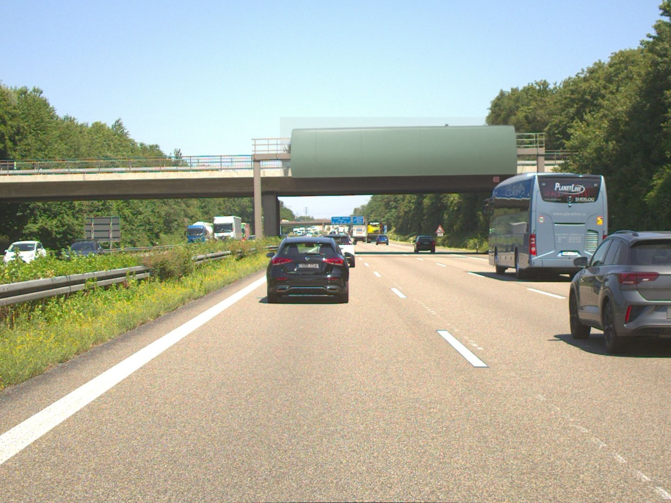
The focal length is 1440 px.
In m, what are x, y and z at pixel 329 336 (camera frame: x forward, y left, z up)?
(20.99, 0.09, -1.23)

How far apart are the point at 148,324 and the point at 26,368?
25.6ft

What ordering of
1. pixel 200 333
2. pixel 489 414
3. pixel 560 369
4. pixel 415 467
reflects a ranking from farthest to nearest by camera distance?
pixel 200 333 > pixel 560 369 > pixel 489 414 > pixel 415 467

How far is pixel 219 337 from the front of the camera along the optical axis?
20607 mm

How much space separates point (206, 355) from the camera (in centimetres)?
1793

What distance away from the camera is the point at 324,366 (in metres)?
16.6

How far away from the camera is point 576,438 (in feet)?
35.4

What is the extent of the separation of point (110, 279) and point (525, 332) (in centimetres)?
808

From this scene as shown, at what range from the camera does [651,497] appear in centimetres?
839

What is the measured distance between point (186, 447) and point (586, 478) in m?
2.90

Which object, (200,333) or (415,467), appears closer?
(415,467)

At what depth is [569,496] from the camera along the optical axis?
8423 mm

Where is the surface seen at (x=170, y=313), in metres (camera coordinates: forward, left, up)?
(25.93, 2.97, -1.11)

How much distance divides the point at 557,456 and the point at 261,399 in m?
4.05

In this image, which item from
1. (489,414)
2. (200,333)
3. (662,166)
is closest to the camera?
(489,414)

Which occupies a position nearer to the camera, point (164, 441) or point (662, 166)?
point (164, 441)

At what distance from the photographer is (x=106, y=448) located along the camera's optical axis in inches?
400

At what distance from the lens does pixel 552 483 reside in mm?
8857

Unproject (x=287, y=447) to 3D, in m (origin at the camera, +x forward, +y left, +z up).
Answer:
(10.38, 0.35, -1.40)

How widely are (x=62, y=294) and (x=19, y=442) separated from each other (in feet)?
44.5

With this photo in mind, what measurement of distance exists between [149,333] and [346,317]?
537 centimetres

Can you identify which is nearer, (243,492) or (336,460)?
(243,492)

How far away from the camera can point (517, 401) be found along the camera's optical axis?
13.1 metres
